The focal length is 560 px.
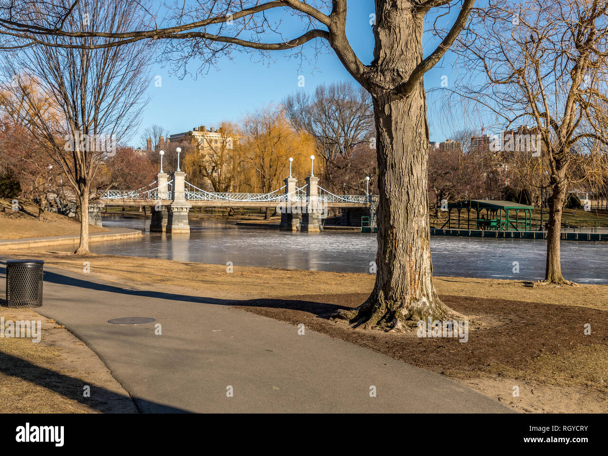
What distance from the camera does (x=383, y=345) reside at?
24.5 feet

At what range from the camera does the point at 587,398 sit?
551 cm

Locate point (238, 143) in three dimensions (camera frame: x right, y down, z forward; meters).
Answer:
(-8.45, -10.81, 72.09)

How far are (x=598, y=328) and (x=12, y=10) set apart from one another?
10490 mm

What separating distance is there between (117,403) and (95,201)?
45.7 meters

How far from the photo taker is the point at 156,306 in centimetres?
1035

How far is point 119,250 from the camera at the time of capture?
99.0ft

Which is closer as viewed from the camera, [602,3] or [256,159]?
[602,3]

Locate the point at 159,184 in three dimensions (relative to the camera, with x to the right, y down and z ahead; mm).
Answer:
(-15799, -4771, 61346)

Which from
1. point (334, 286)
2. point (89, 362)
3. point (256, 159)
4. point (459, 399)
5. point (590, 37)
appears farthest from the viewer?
point (256, 159)

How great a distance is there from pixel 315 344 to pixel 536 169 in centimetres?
971

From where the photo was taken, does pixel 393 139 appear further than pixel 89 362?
Yes

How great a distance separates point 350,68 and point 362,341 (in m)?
4.22

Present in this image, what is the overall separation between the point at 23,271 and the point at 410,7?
7.94m

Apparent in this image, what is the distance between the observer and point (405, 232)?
8553 millimetres

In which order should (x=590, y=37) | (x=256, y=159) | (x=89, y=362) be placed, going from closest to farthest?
(x=89, y=362)
(x=590, y=37)
(x=256, y=159)

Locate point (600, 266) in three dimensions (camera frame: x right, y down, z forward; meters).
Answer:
(12.88, 1.69, 24.47)

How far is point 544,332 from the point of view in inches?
323

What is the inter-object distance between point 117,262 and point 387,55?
47.8ft

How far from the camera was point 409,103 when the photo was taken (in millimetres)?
8608

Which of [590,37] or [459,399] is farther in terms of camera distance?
[590,37]

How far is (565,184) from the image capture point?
1460 cm

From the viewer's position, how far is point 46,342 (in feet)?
24.2
